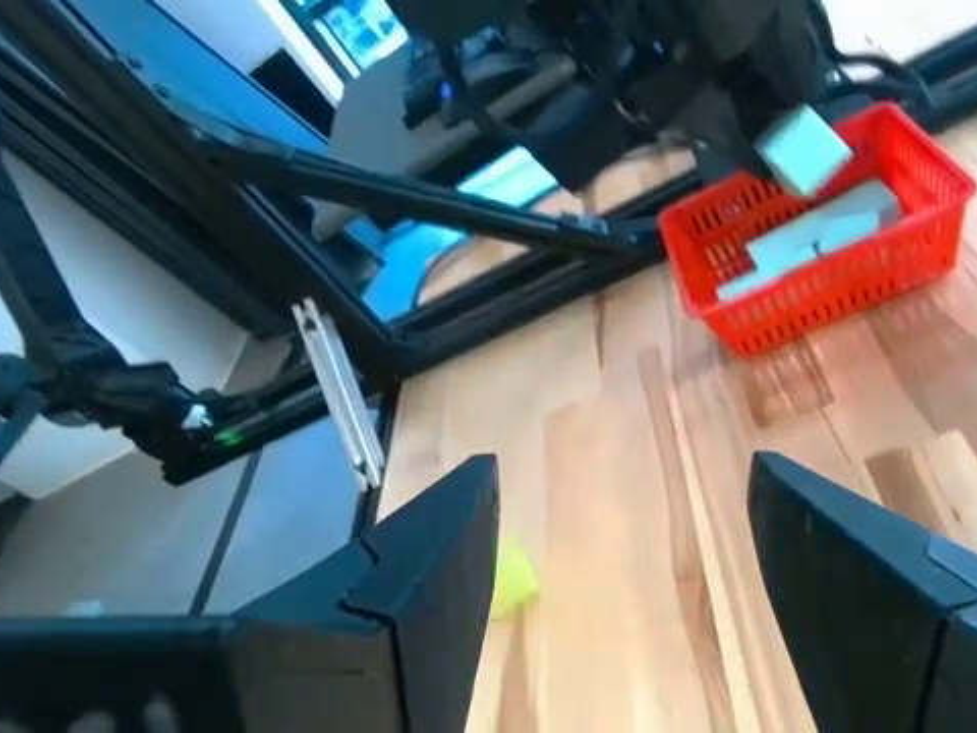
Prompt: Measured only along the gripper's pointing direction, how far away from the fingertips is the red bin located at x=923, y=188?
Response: The red bin located at x=923, y=188 is 28.1cm ahead.

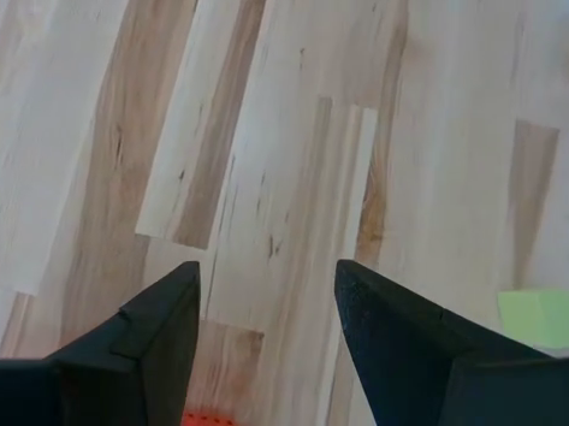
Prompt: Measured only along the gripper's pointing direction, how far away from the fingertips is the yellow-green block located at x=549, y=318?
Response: The yellow-green block located at x=549, y=318 is 8.0cm ahead.

